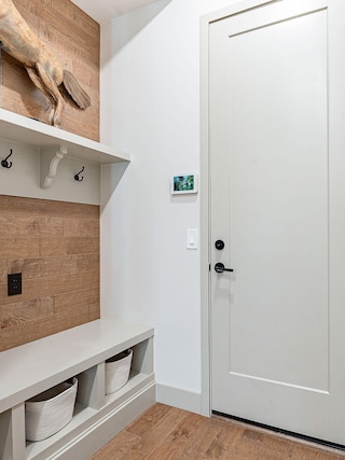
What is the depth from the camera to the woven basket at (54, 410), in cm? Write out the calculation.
Edges: (76, 378), (26, 440)
True span parallel to the image plane ≈ 37.7 cm
Span in pixels = √((76 − 26)² + (440 − 378)²) = 80 px
Focal length ≈ 300 px
Depth = focal length × true span ÷ span in pixels = 300 × 37.7 ÷ 80 = 141.4 cm
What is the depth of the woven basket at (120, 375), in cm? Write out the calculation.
Edges: (131, 349), (106, 395)
True span parallel to the image plane ≈ 32.2 cm
Span in pixels = √((131 − 106)² + (395 − 349)²) = 52 px
Depth = focal length × true span ÷ span in pixels = 300 × 32.2 ÷ 52 = 185.8 cm
